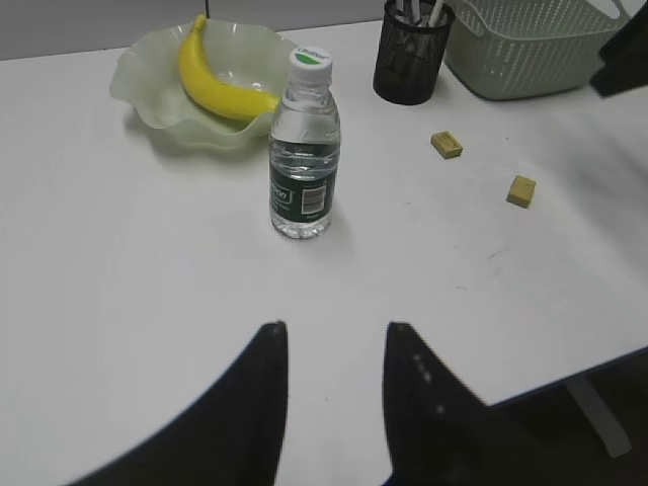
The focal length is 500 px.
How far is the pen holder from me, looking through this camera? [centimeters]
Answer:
It's roughly 56.6 centimeters from the lens.
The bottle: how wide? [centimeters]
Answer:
Best guess: 5.5 centimeters.
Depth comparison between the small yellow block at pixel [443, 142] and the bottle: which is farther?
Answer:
The small yellow block is farther.
